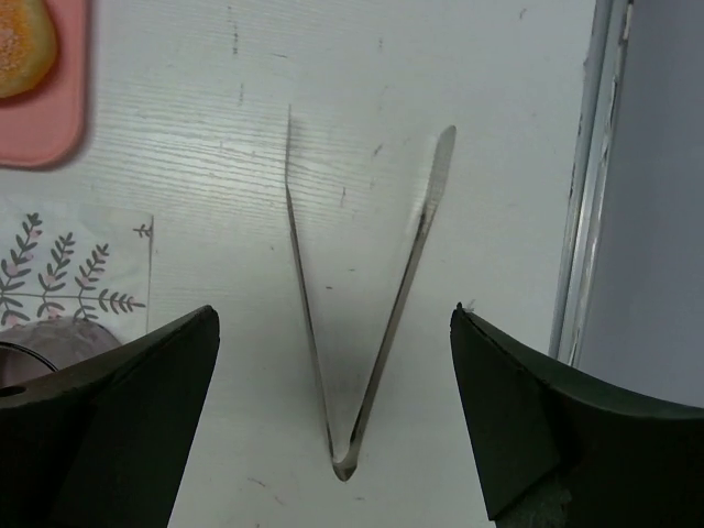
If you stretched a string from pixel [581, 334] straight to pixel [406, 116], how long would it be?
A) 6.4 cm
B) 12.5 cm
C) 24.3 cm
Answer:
C)
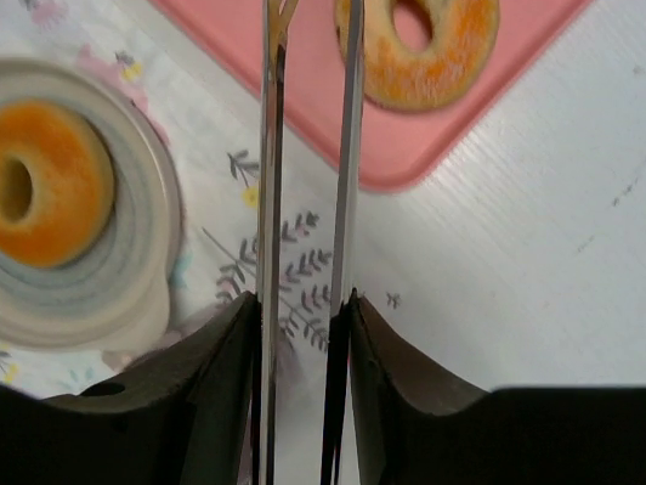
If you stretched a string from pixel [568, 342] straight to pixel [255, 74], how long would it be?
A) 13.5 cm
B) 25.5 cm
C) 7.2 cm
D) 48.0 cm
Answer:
B)
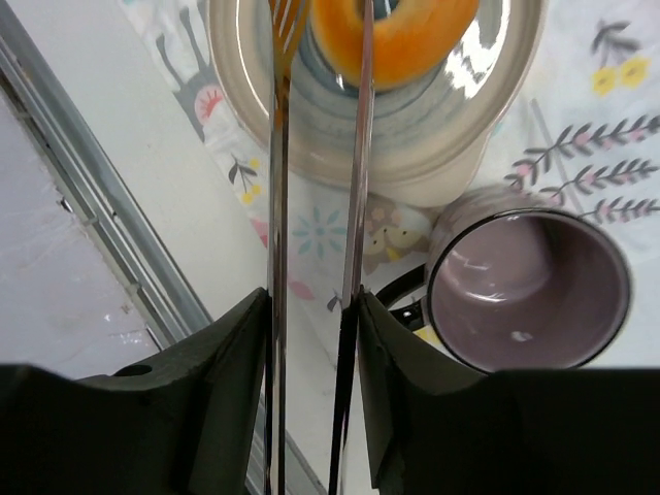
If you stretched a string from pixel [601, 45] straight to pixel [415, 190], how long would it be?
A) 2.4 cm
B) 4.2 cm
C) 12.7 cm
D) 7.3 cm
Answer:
C)
